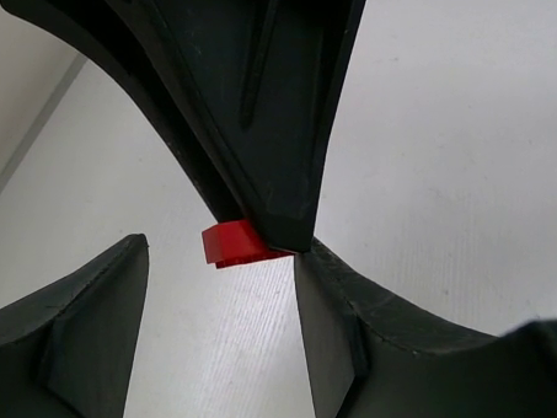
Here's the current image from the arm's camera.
1. I need the actual distance from the spot at (352, 386) to the spot at (358, 97), not the on-screen one.
[a] 46 cm
[b] 126 cm
[c] 76 cm
a
2. I want to know how far the spot at (197, 248) is from the camera.
[a] 44 cm
[b] 91 cm
a
3. Range to the spot at (11, 204)?
[a] 49 cm
[b] 31 cm
a
